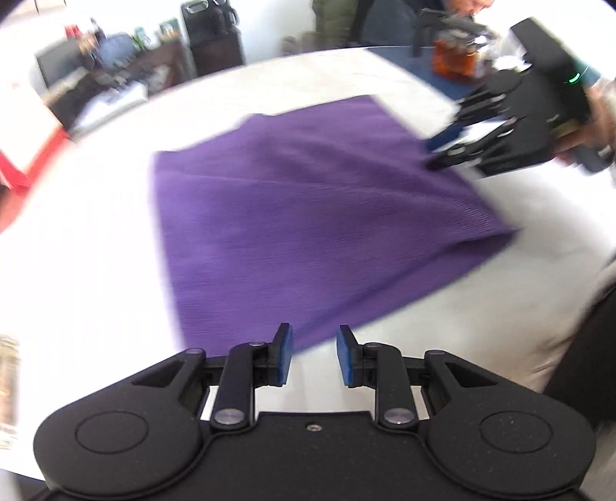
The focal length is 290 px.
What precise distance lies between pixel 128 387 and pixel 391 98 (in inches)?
18.83

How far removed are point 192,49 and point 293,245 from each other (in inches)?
66.77

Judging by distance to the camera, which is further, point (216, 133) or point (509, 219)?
point (216, 133)

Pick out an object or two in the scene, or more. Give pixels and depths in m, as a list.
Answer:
- white marble table [96,251]: 0.278 m
- purple towel [308,215]: 0.264 m

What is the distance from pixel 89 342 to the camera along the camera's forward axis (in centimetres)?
21.6

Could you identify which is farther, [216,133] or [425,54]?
[425,54]

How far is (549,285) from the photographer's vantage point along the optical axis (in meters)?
0.209

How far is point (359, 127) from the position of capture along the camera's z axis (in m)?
0.341

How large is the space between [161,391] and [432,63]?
0.654m

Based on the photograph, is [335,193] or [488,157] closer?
[488,157]

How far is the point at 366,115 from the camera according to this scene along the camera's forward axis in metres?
0.356

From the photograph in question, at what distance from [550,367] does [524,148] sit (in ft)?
0.610

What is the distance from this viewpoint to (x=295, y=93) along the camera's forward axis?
419 millimetres

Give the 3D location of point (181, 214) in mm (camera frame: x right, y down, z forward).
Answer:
(-142, -52, 280)

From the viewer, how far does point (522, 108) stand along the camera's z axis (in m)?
0.183

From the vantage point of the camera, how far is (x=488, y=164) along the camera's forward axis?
21.0cm

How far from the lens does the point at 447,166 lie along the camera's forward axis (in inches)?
10.58

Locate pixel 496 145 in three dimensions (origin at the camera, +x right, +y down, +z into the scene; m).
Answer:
(0.160, -0.104, 0.202)
